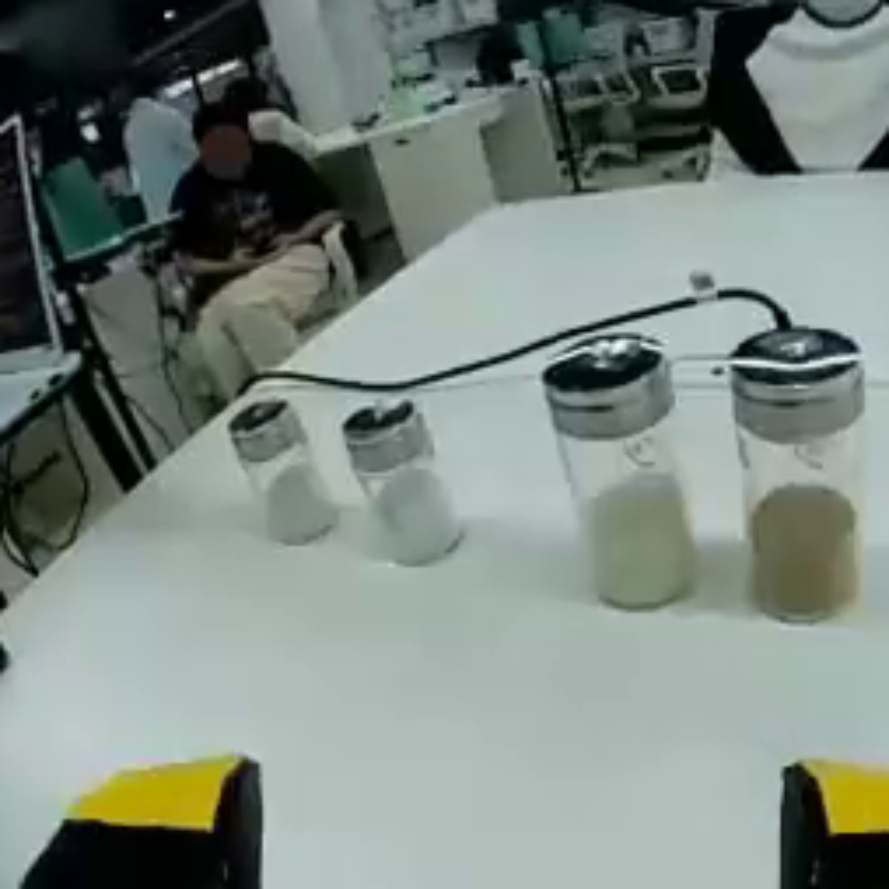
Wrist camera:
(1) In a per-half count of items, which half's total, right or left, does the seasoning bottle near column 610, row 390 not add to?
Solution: Left
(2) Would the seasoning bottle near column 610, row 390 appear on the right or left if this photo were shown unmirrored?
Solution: Right
